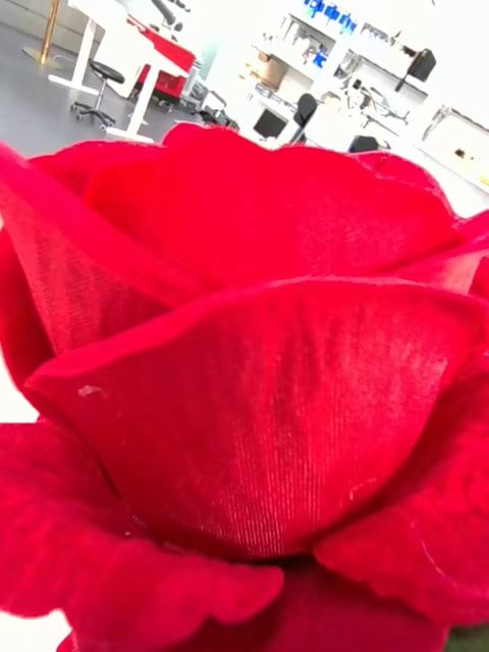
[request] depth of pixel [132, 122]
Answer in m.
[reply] 4.248 m
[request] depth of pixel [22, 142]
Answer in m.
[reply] 3.036 m
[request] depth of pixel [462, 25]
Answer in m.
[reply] 4.295 m
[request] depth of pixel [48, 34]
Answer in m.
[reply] 4.511 m
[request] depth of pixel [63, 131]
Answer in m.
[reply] 3.474 m
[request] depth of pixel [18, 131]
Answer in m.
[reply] 3.120 m
